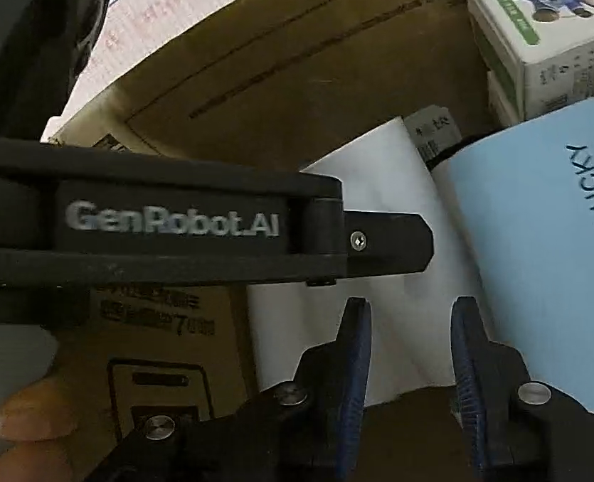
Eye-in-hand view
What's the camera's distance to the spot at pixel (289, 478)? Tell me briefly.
Along the camera's viewing axis, the spot at pixel (289, 478) is 7.1 centimetres out.
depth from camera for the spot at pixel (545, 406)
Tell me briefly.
The z-distance from the camera to the spot at pixel (545, 406) is 7.2 centimetres.
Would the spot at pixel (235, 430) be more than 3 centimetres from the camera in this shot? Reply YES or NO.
YES
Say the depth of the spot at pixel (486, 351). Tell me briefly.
The depth of the spot at pixel (486, 351) is 9.2 centimetres.
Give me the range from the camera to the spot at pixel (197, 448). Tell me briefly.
Seen from the camera, the spot at pixel (197, 448) lies at a depth of 7.6 centimetres.
